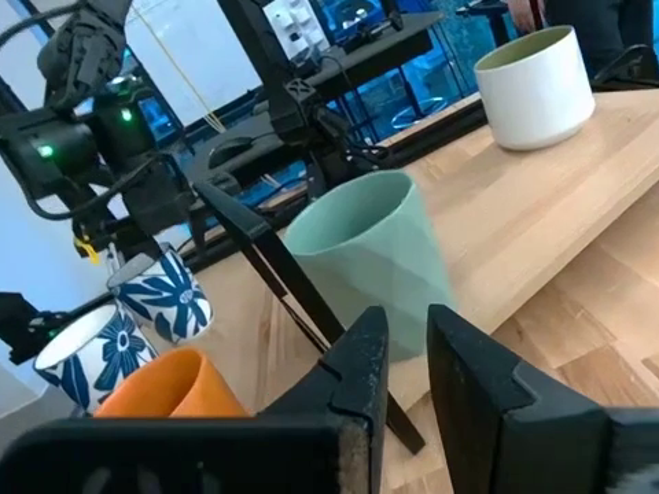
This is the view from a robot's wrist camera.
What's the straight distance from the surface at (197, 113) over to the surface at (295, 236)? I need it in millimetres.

approximately 3300 millimetres

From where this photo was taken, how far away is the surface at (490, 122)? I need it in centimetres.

approximately 45 centimetres

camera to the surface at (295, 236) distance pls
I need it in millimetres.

approximately 290 millimetres

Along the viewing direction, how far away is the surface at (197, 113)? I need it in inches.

approximately 130 inches

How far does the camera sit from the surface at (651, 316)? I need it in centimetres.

approximately 27 centimetres

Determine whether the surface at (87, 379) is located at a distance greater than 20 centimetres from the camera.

yes

